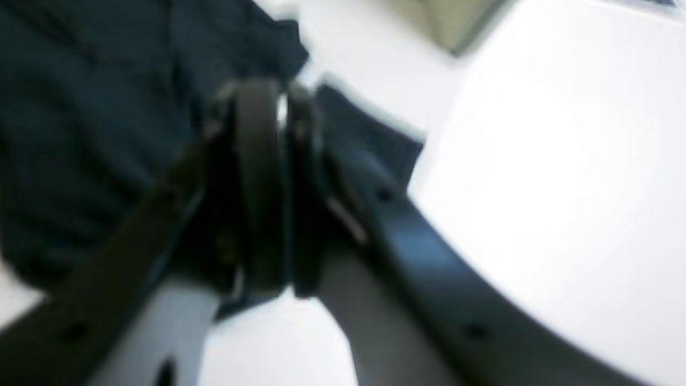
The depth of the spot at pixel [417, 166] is 15.9 inches.
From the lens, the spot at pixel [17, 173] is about 10.6 inches away.
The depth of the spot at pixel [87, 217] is 10.8 inches.
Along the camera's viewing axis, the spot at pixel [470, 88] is 19.3 inches out.
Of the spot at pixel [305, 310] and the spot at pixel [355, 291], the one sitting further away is the spot at pixel [305, 310].
